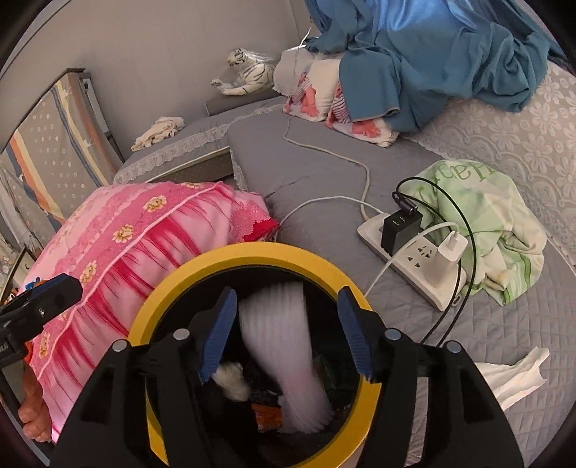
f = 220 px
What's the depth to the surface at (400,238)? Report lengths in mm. about 280 mm
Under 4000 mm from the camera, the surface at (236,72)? yes
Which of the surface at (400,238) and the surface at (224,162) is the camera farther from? the surface at (224,162)
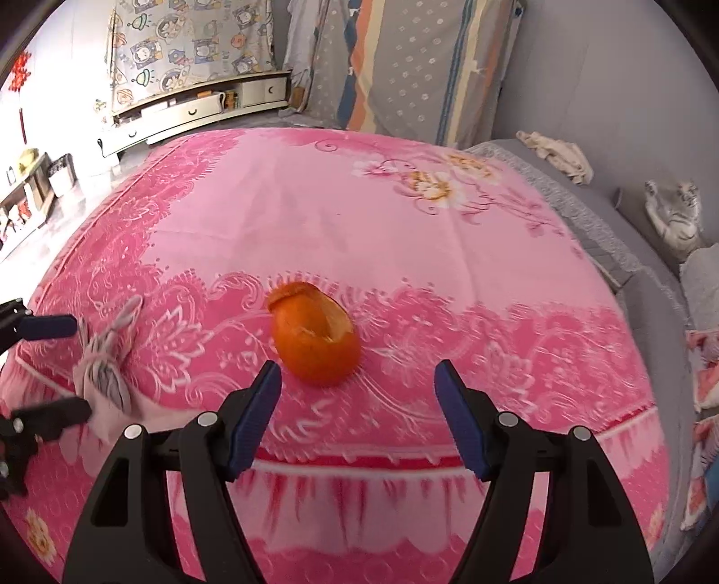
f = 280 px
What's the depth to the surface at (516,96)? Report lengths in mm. about 1397 mm
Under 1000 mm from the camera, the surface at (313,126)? no
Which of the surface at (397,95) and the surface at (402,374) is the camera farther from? the surface at (397,95)
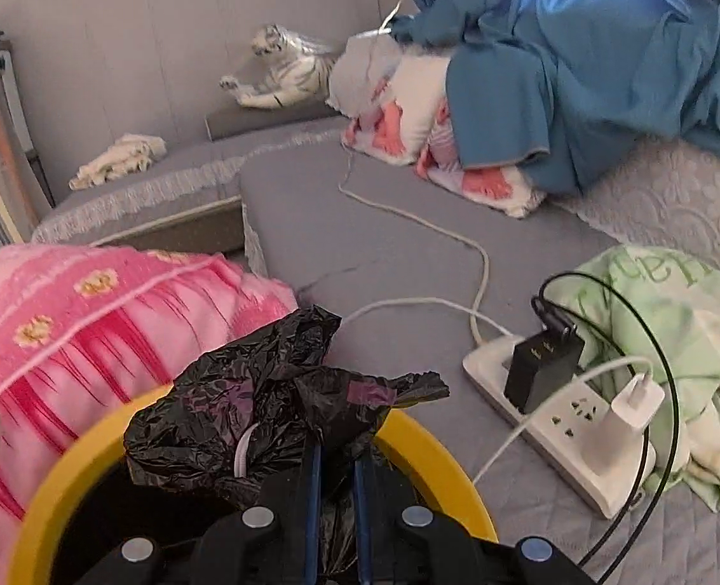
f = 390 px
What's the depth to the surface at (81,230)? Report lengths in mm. about 1228 mm
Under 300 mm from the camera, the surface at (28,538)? yes
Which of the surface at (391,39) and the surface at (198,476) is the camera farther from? the surface at (391,39)
